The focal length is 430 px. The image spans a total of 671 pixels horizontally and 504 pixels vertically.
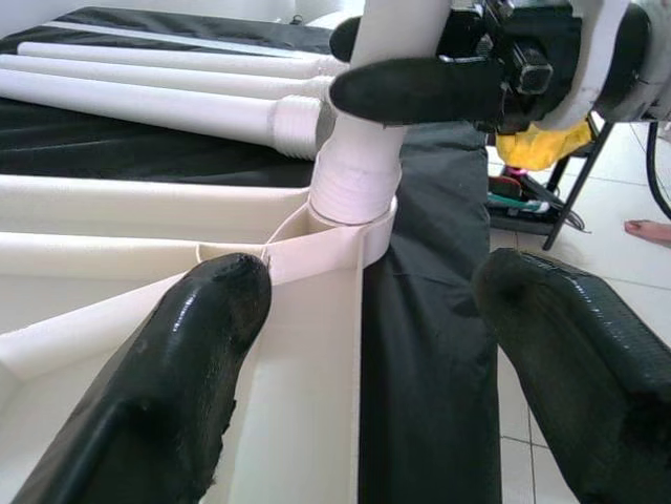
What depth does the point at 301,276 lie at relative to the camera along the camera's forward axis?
0.871 feet

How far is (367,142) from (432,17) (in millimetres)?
72

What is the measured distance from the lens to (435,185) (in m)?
0.371

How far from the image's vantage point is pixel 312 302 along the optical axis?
253 mm

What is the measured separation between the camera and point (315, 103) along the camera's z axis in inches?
13.73

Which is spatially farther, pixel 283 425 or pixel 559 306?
pixel 283 425

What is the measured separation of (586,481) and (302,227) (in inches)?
9.00

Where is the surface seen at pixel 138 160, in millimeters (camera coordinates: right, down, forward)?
(-186, -85, 392)

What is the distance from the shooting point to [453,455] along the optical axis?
207 millimetres

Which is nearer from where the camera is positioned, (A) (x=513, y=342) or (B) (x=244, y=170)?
(A) (x=513, y=342)

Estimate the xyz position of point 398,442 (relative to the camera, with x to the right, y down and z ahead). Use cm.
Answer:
(2.9, 9.4, 21.0)

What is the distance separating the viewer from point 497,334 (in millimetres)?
94

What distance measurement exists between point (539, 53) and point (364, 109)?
0.068m

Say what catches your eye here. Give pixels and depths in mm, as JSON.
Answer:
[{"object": "socket", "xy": [350, 225], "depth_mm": 263}]

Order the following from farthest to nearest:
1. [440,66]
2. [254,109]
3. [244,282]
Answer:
[254,109] > [440,66] > [244,282]

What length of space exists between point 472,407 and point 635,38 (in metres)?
0.181

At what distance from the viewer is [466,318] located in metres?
0.264

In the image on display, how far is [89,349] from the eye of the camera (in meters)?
0.218
